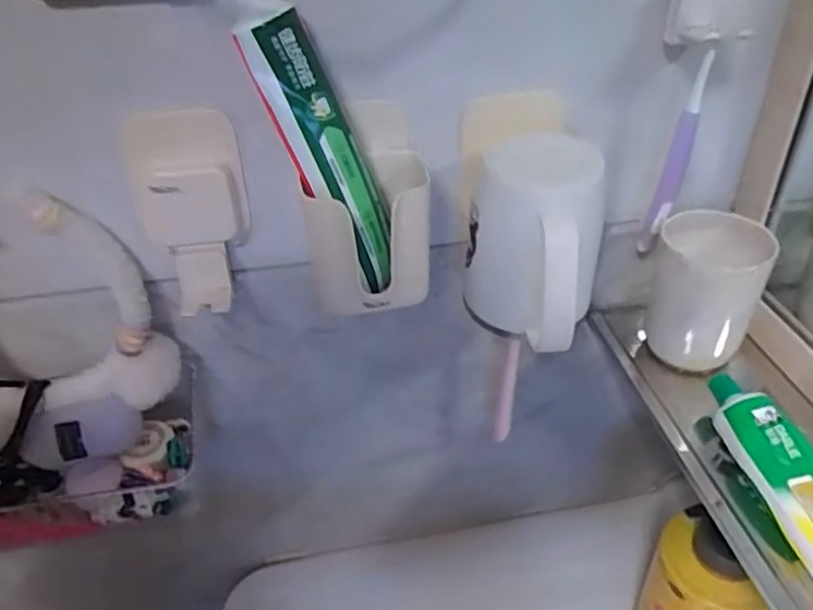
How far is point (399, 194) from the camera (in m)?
0.401
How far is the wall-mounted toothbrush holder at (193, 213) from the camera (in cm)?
43.1
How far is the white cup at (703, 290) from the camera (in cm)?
49.9
